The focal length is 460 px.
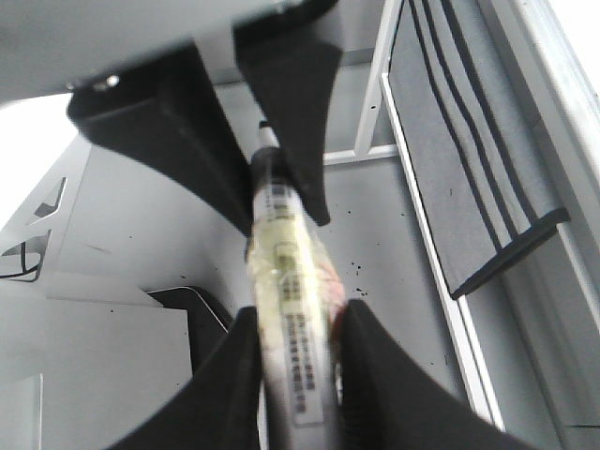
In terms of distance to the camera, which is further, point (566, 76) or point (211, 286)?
point (211, 286)

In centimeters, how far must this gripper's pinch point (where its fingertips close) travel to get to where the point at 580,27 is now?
29.7

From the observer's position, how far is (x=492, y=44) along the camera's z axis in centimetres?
43.9

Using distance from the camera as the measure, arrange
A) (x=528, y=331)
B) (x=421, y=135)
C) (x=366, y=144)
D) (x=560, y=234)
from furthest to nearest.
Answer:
1. (x=366, y=144)
2. (x=528, y=331)
3. (x=421, y=135)
4. (x=560, y=234)

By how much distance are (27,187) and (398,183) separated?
0.92m

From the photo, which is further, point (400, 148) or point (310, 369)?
point (400, 148)

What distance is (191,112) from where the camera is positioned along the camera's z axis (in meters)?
0.10

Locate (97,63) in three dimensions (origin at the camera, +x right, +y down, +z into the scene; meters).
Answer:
(-0.034, -0.025, 0.078)

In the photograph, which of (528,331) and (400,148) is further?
(528,331)

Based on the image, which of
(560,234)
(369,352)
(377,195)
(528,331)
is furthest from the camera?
(377,195)

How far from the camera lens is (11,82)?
78 millimetres

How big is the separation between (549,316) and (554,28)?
669mm

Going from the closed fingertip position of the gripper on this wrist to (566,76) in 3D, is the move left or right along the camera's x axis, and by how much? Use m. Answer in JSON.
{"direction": "right", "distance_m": 0.170}

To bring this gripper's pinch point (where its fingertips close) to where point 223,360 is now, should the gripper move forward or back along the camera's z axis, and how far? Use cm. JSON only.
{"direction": "back", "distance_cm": 3.0}

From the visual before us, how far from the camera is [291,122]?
10.7 centimetres

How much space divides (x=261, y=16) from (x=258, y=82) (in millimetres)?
13

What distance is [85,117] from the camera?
0.09 m

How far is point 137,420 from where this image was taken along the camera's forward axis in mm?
627

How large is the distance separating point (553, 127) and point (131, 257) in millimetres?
993

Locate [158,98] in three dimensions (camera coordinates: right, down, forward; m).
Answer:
(-0.028, -0.023, 0.091)

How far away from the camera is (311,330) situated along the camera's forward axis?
96 millimetres

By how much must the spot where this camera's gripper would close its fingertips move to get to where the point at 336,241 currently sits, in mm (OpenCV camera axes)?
(79, 33, 1009)

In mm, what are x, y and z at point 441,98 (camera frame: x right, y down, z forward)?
(167, -141, 561)

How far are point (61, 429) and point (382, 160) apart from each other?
3.065 feet

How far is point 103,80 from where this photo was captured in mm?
90

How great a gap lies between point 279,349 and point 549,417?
104.8 centimetres

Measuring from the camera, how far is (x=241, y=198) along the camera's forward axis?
127 millimetres
